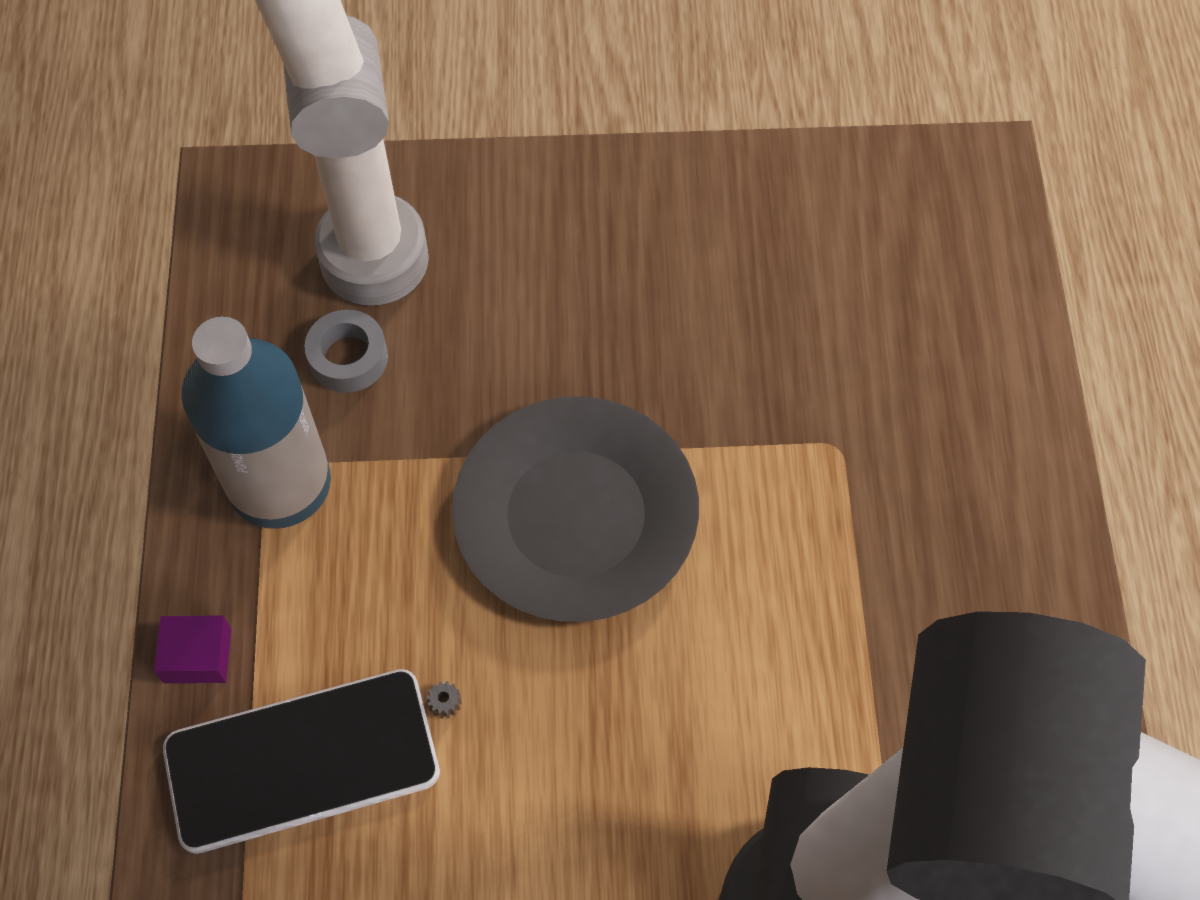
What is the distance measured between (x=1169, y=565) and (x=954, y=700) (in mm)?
1298

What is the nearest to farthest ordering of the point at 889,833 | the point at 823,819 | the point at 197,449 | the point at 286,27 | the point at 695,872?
the point at 889,833, the point at 823,819, the point at 286,27, the point at 695,872, the point at 197,449

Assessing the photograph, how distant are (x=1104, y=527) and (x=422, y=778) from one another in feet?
1.496

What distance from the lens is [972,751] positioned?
1.900 ft

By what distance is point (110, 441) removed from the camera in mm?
1865

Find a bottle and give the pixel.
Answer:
(255, 425)

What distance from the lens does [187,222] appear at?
1.147 meters

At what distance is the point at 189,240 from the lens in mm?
1140

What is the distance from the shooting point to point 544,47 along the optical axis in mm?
2114

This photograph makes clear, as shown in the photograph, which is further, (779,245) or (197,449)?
(779,245)

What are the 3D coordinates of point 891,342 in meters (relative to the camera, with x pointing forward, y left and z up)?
(1.102, -0.196, 0.072)

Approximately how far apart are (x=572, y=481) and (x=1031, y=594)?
0.297 meters

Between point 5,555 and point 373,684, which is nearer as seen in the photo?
point 373,684

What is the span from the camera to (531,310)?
1.114 meters

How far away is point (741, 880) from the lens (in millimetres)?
909

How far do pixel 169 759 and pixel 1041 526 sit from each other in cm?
55.7

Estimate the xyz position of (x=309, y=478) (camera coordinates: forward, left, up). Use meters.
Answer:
(1.010, 0.179, -0.018)

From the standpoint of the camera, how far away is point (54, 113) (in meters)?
2.070

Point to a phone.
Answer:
[299, 761]
